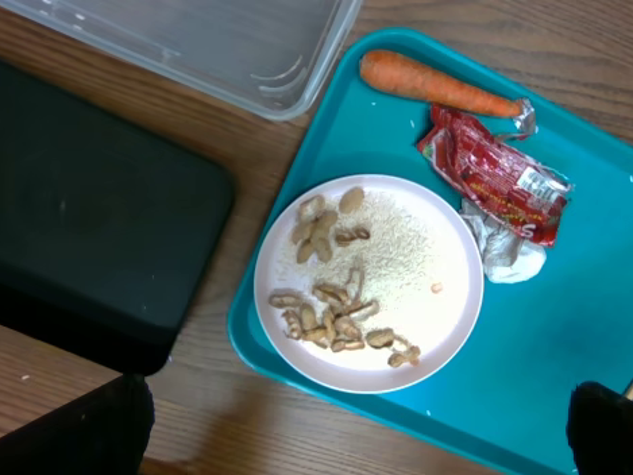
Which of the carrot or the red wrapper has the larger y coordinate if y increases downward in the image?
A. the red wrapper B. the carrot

A. the red wrapper

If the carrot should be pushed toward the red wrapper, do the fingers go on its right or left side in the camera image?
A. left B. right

A. left

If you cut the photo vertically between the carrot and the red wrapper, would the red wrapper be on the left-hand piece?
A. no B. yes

A. no

